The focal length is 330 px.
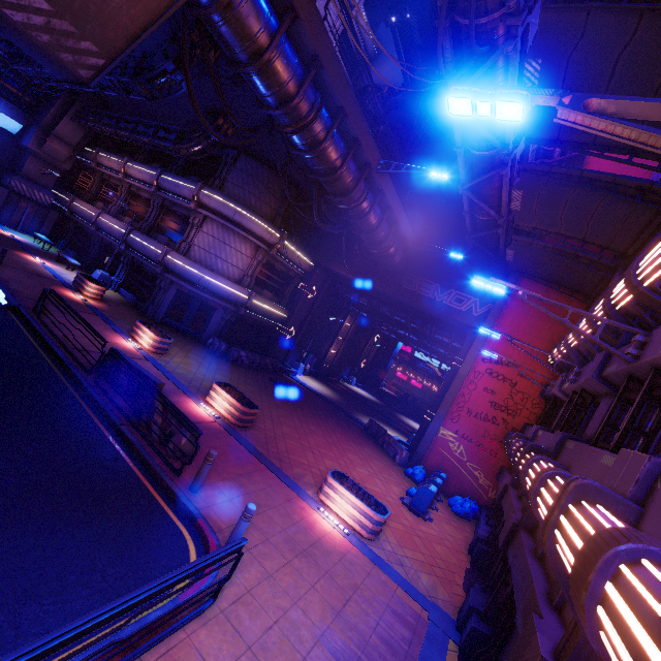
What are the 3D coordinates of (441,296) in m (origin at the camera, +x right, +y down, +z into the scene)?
(7.34, -2.22, 21.84)

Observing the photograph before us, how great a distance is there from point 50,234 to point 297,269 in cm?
2403

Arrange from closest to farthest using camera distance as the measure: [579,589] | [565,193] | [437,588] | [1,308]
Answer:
[579,589] < [437,588] < [565,193] < [1,308]

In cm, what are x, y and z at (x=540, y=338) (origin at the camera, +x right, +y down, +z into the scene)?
(1099, 41, 1728)

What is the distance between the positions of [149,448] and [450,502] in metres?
14.2

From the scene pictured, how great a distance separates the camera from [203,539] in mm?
6934

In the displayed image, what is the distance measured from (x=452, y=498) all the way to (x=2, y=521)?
16749 millimetres

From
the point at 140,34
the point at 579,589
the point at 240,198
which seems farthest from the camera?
the point at 240,198

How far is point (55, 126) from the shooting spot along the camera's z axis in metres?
26.2

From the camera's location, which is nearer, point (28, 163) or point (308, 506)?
point (308, 506)

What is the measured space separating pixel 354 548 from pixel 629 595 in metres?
8.43

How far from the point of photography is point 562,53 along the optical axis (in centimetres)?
713

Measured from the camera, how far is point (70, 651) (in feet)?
14.0

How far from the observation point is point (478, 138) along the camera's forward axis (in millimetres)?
12695

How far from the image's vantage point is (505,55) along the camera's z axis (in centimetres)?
974

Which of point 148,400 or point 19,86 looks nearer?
point 148,400

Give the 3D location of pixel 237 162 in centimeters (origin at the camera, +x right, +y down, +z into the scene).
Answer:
(-612, -1098, 2162)

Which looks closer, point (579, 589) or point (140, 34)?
point (579, 589)

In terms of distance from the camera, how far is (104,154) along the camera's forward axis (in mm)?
27516

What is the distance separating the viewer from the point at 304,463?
12664 millimetres

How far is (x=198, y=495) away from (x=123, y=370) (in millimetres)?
5506

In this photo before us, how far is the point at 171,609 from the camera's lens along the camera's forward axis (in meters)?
4.61

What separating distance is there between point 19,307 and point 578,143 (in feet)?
65.3
